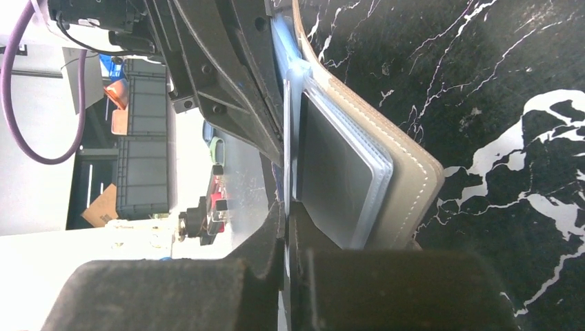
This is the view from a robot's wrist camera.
Comparing point (70, 125) with point (45, 261), the nearer to the camera is point (45, 261).
Given point (49, 198) and point (171, 67), the farther one from the lens is point (49, 198).
From the camera's viewpoint, the farther of point (176, 163) and point (241, 181) is point (176, 163).
Point (171, 67) and point (127, 125) sit about 8 feet from each other.
